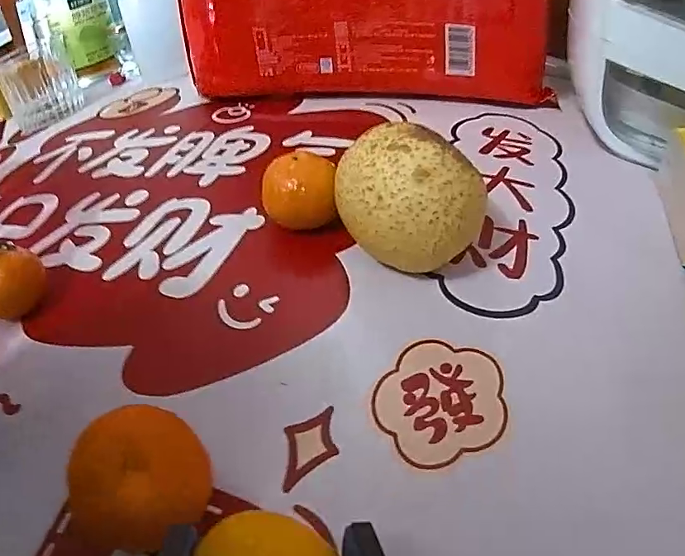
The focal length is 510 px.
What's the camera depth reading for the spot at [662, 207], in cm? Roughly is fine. 28 centimeters
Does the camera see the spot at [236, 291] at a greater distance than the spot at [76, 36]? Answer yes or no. No
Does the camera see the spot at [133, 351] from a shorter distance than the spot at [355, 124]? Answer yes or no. Yes
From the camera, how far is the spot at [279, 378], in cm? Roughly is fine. 19 centimeters
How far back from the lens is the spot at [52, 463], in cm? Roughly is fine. 16 centimeters
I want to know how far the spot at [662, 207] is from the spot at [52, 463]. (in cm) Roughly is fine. 36 centimeters
